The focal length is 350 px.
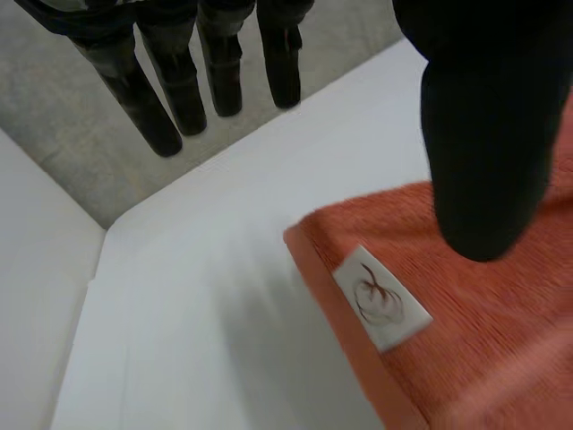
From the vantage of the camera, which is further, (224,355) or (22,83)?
(22,83)

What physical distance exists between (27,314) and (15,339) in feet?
0.115

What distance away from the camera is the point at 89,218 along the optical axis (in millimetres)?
590

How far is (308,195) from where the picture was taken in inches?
14.94

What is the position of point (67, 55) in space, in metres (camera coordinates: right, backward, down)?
(-0.310, -0.491, -0.230)

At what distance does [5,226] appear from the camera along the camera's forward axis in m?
0.400

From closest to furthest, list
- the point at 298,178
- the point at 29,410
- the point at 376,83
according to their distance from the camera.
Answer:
the point at 29,410 < the point at 298,178 < the point at 376,83

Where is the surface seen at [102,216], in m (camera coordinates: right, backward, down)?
(-0.326, -0.616, -0.003)

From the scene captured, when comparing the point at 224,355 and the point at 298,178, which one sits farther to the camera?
the point at 298,178

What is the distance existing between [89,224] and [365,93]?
485 millimetres

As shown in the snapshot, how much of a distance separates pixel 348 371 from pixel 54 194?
524mm

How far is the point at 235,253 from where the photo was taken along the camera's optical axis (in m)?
0.356

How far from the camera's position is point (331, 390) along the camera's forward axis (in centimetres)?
20.7

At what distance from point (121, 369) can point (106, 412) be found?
0.120 feet

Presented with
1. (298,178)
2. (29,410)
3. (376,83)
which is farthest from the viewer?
(376,83)

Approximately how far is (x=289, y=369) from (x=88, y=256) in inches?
16.29

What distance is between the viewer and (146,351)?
308 mm

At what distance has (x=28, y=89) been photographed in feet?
1.628

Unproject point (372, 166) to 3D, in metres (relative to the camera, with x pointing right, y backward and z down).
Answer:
(0.090, -0.372, -0.055)

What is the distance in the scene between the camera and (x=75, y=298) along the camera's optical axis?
0.434 m

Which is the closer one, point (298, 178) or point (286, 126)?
point (298, 178)

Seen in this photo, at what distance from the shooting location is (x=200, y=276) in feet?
1.167

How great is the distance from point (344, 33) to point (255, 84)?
169 millimetres
